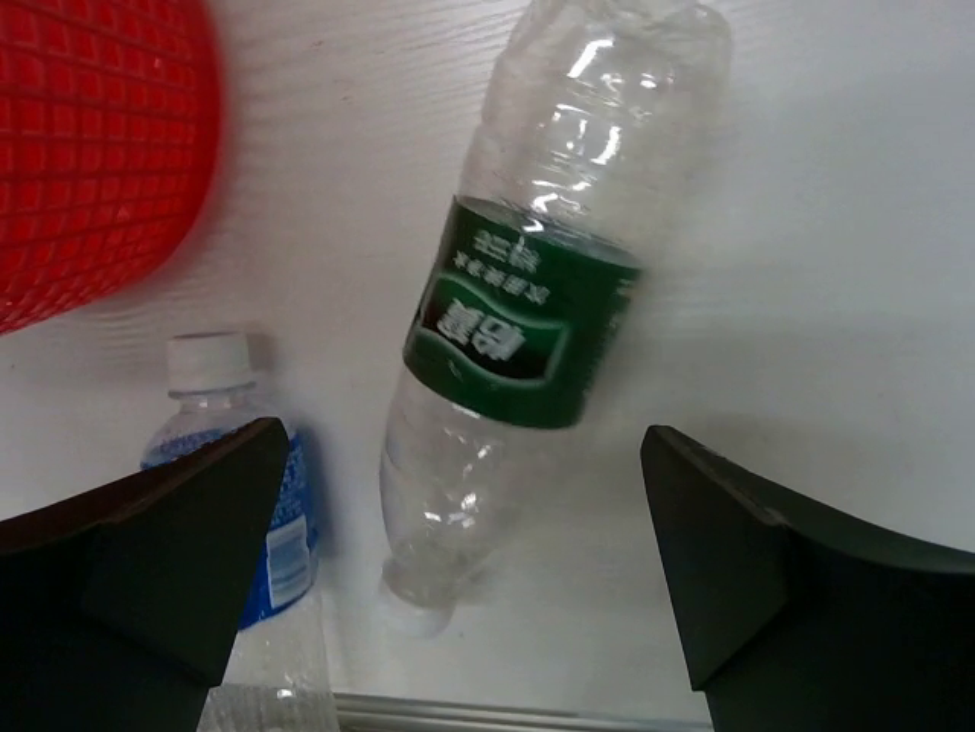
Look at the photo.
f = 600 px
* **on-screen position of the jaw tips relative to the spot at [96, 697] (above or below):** Above
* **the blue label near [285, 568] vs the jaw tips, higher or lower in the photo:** Lower
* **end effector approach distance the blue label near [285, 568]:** 10mm
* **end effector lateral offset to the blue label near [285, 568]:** Left 77mm
